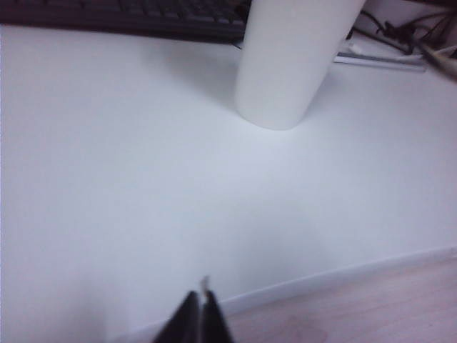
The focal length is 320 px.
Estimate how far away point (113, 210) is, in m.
0.188
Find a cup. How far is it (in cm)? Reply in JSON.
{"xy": [285, 64], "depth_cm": 24.7}
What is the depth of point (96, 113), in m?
0.247
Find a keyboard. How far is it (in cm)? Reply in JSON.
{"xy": [143, 14], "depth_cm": 34.4}
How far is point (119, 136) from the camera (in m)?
0.236
